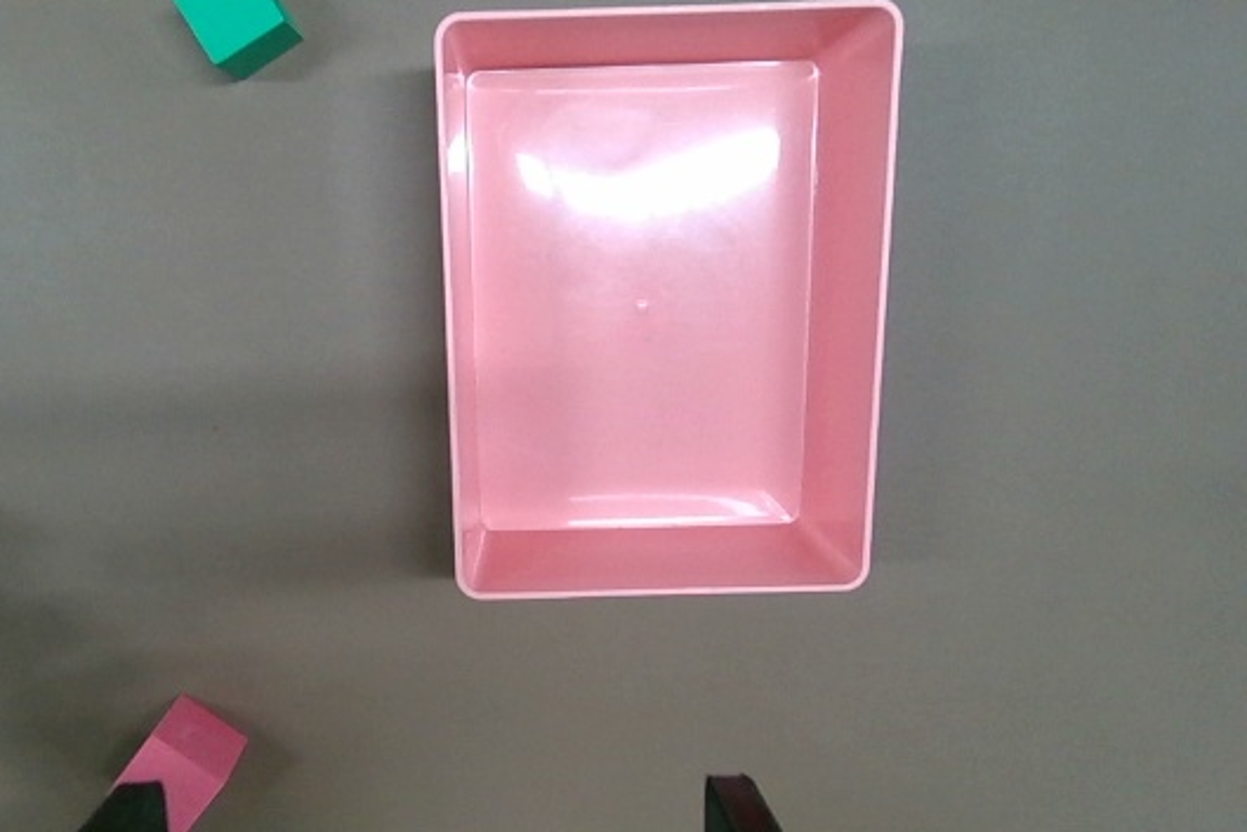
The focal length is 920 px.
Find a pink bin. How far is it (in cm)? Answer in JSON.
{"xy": [670, 573], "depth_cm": 55.4}
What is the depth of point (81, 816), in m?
0.692
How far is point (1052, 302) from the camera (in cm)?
58.8
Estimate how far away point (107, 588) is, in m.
0.647
